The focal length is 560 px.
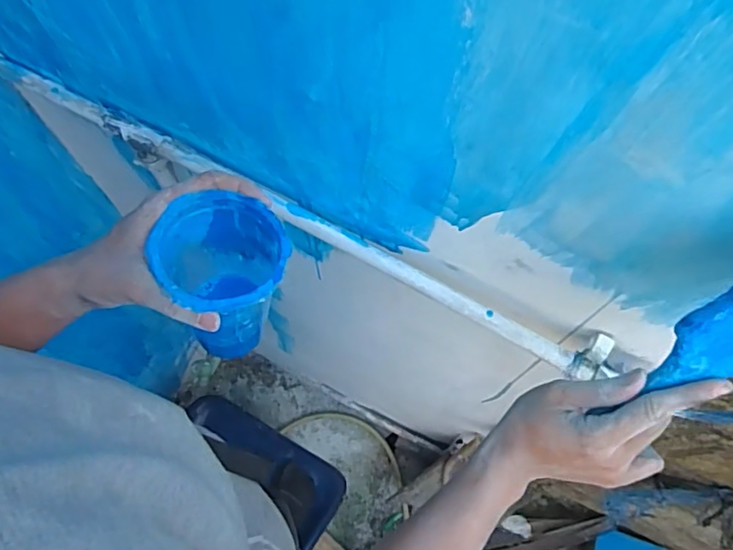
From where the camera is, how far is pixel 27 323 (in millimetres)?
407

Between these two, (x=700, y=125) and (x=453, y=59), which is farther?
(x=453, y=59)

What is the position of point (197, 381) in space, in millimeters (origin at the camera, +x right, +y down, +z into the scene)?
(-370, 233, 1222)

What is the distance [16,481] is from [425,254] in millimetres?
454

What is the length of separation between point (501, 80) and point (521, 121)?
0.113 feet

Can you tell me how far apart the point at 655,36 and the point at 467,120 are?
0.141 meters

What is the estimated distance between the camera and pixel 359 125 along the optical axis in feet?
1.545

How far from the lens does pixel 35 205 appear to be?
895 millimetres

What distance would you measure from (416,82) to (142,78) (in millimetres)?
345

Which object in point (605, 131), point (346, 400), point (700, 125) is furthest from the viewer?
point (346, 400)

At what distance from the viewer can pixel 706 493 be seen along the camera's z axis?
2.944ft

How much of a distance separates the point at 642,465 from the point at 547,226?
0.646 ft

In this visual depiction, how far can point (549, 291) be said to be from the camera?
56.0 cm

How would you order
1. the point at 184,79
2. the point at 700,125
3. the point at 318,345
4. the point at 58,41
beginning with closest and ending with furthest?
the point at 700,125 → the point at 184,79 → the point at 58,41 → the point at 318,345

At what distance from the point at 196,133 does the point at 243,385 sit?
4.684ft

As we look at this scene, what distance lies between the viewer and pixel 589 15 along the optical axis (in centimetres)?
28.6

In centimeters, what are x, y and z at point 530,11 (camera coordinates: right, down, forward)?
(8.8, -14.2, 30.0)

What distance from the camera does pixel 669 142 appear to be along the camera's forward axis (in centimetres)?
33.2

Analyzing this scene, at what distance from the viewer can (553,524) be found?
1.704 m

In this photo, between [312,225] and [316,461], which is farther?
[316,461]

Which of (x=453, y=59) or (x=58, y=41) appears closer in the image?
(x=453, y=59)

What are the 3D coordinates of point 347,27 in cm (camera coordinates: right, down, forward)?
(-1.3, -16.8, 37.9)

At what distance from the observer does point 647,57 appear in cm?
29.1
